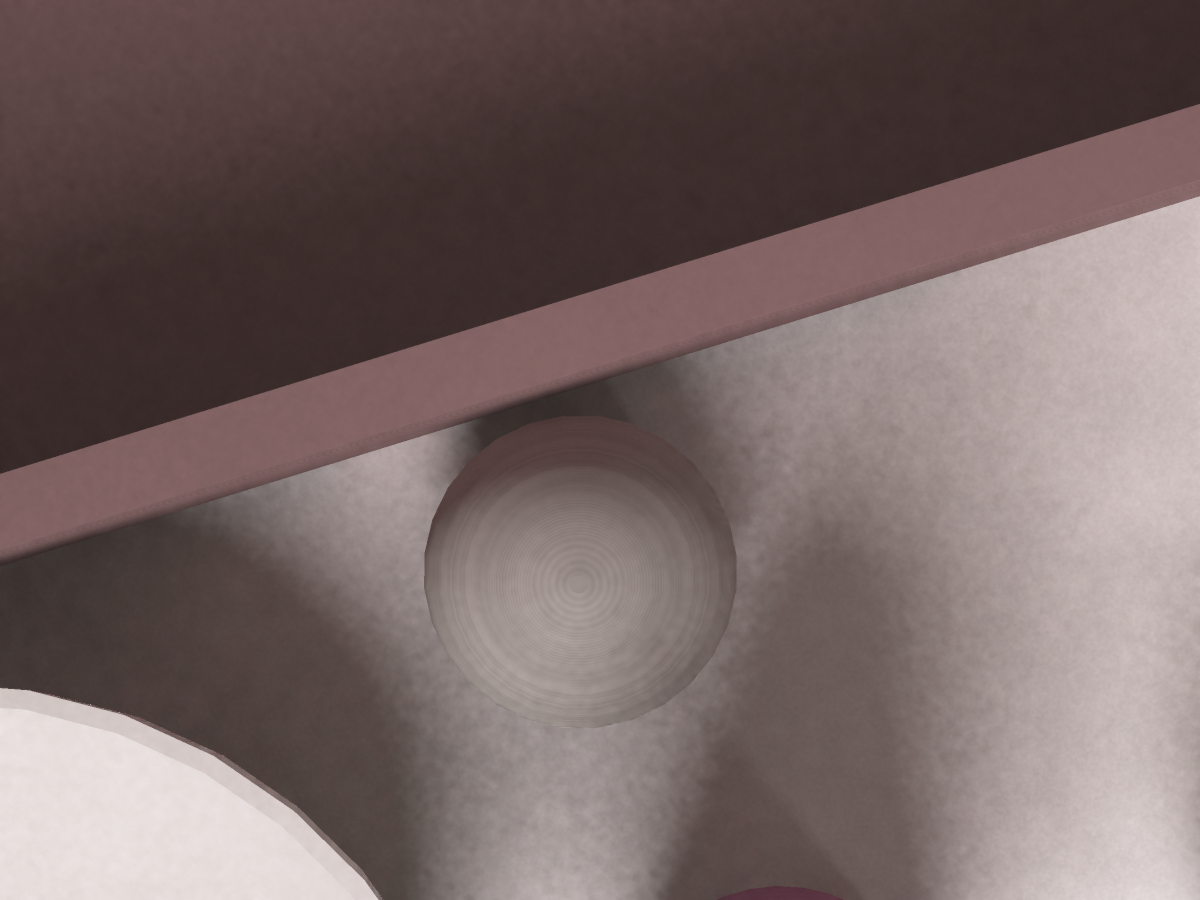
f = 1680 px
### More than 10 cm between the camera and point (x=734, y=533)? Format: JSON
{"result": true}

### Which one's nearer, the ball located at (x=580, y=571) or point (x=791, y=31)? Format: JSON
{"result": "ball located at (x=580, y=571)"}

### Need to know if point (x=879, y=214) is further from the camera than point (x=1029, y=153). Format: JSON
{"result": false}

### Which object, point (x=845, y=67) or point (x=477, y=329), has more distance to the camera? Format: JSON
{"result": "point (x=845, y=67)"}

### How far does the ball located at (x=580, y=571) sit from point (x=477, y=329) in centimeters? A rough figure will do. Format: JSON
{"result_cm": 4}

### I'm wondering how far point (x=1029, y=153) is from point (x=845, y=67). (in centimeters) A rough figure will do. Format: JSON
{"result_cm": 4}

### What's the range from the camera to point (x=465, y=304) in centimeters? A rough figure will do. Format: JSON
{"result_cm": 31}

